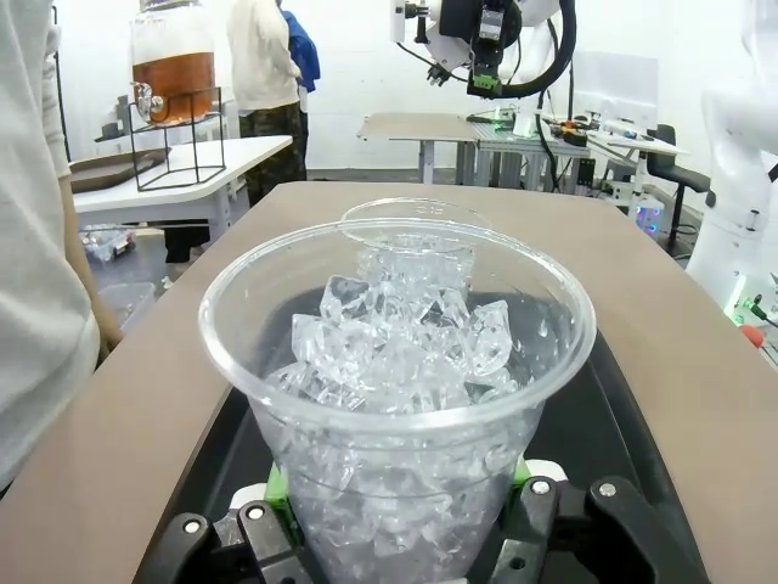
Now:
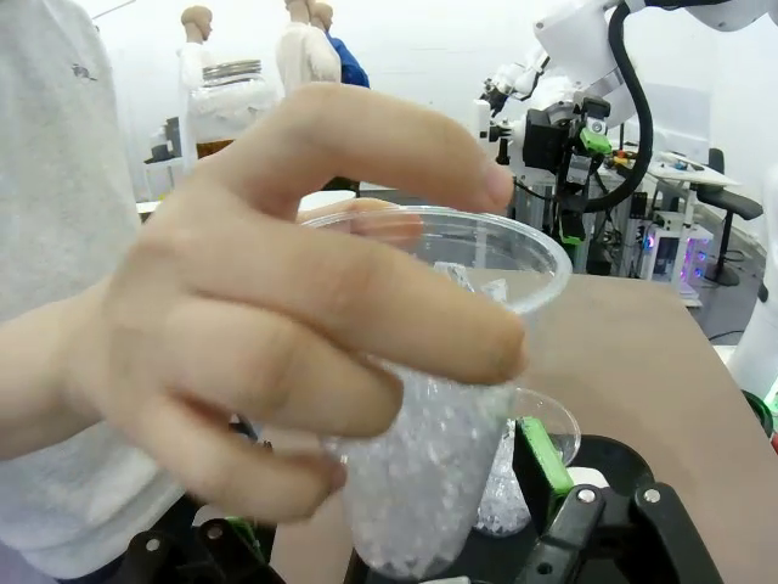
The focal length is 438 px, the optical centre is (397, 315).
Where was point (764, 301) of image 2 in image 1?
[712, 206]
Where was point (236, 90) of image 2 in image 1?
[175, 13]
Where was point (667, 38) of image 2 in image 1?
[622, 20]
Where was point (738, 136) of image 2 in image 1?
[691, 116]
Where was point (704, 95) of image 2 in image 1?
[653, 61]
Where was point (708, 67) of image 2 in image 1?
[662, 49]
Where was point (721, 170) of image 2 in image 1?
[672, 143]
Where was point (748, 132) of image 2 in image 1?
[701, 111]
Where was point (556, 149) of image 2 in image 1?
[473, 15]
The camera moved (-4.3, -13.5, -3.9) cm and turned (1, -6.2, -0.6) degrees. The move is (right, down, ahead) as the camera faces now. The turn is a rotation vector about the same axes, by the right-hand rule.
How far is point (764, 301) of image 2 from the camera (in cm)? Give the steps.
In image 1: (712, 206)
Lens distortion: too large to triangulate
Depth ≈ 54.2 cm
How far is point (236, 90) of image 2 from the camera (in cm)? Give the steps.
In image 1: (175, 13)
Lens distortion: too large to triangulate
Depth ≈ 65.2 cm
